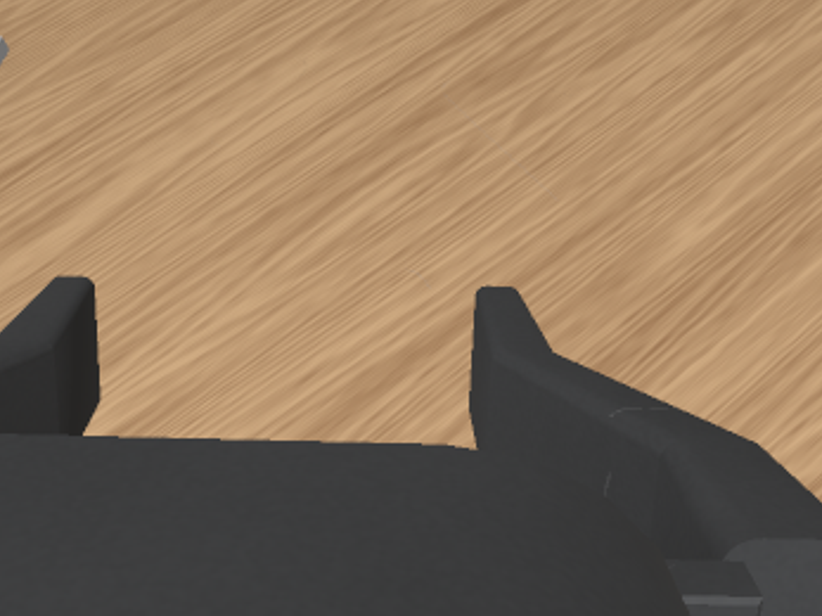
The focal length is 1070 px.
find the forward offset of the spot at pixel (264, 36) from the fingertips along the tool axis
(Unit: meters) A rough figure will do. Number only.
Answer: 0.23
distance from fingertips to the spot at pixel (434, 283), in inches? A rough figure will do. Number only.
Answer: 6
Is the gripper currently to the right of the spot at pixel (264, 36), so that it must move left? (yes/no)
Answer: yes
